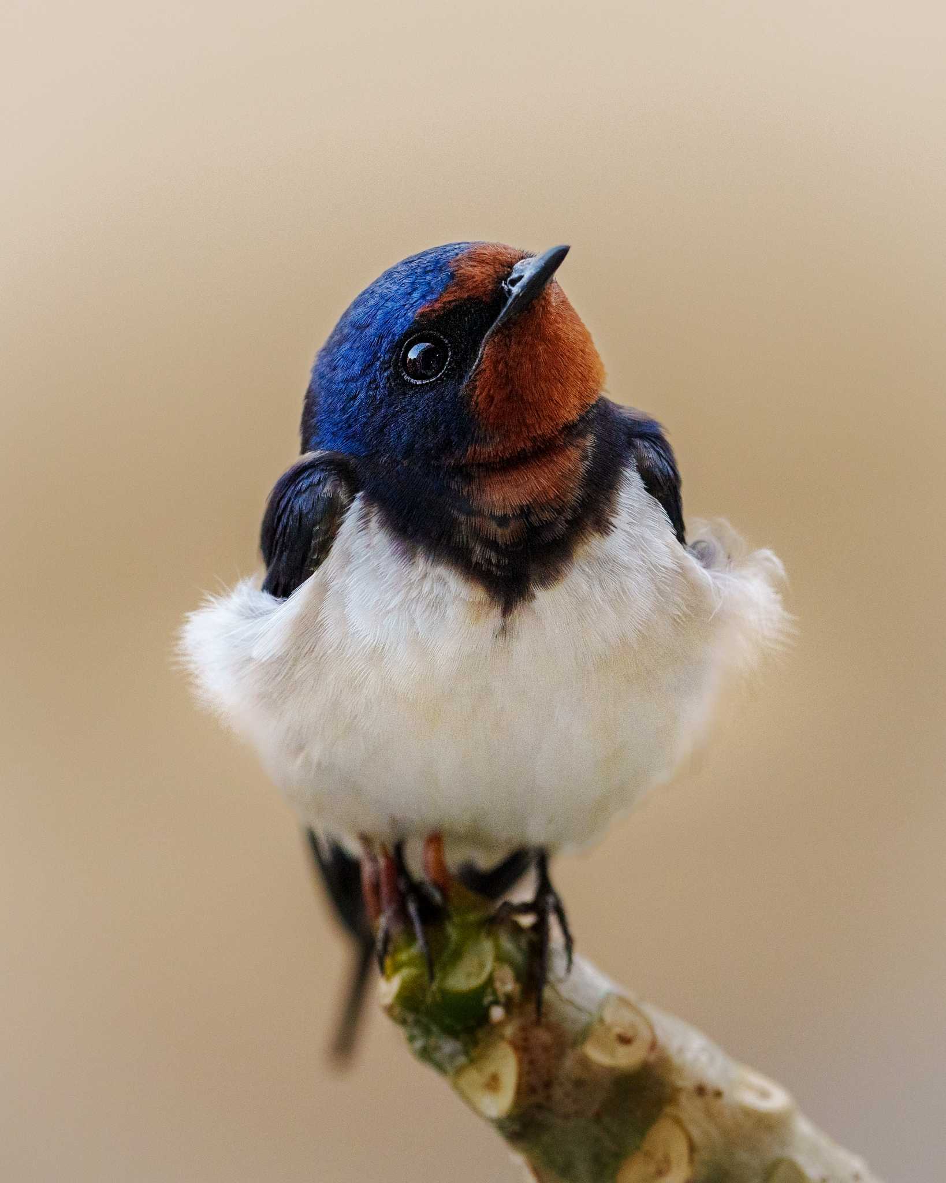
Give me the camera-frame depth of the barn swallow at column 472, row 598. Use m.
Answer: The camera is 0.142 m from the barn swallow at column 472, row 598.
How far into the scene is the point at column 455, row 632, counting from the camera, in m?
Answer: Roughly 0.143 m from the viewpoint.
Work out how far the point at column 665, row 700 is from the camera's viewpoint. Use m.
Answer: The depth is 0.152 m.
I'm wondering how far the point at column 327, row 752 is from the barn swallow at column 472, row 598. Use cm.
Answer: Straight line: 2.0 cm.
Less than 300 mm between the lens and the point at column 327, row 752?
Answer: yes
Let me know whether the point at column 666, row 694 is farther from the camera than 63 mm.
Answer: yes
